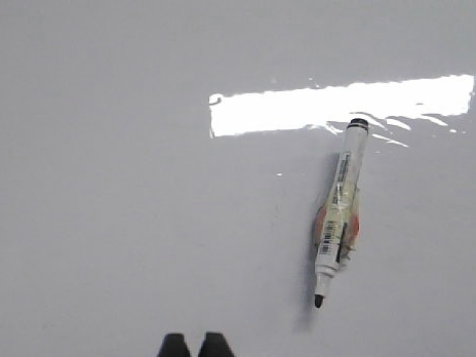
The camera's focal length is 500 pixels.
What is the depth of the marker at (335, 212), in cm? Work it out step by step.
Physical size: about 2.4 cm
Edges: (320, 211), (357, 214)
Apparent size = sqrt((357 - 320)^2 + (214 - 211)^2) = 37 px
Depth = focal length * physical size / apparent size = 500 * 2.4 / 37 = 32.4 cm
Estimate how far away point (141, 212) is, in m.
0.35
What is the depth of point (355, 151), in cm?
34.7
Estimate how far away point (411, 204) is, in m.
0.36
